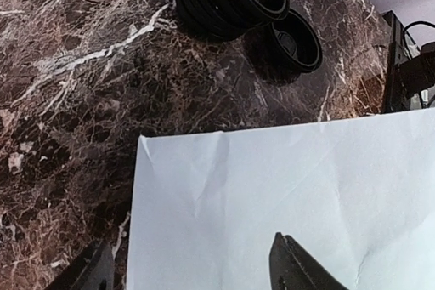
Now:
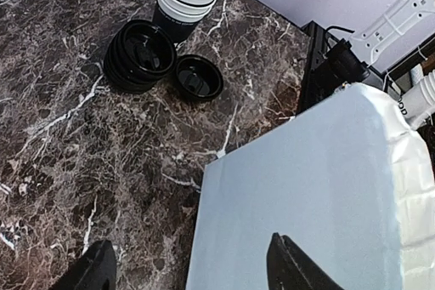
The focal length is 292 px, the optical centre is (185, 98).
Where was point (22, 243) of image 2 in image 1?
[4, 253]
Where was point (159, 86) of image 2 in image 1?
[244, 38]
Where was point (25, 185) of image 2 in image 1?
[19, 157]
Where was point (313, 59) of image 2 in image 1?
[396, 53]
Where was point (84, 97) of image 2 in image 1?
[137, 29]
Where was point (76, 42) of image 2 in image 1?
out of view
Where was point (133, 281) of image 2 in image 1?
out of view
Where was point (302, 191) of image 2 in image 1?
out of view
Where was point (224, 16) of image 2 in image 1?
out of view
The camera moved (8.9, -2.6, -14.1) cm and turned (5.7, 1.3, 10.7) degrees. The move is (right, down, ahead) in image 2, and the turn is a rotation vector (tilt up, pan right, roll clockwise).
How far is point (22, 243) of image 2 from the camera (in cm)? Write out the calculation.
Same point in image 1: (4, 253)
Lens distortion: too large to triangulate
Depth by eye ≈ 29.1 cm
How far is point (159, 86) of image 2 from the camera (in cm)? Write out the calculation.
Same point in image 1: (244, 38)
Lens distortion: small
Without the rotation = (244, 38) rotated by (-5.7, -1.3, -10.7) degrees = (227, 59)
Shift in x = 227 - 159 = 68 px
Pixels from centre = 227 - 185 = 42 px
Depth = (focal length * move right - pixels from centre * move ahead) / shift = (292 * 8.9 - 42 * (-14.1)) / 68 = (2598.8 - (-592.2)) / 68 = 3191 / 68 = 46.9 cm
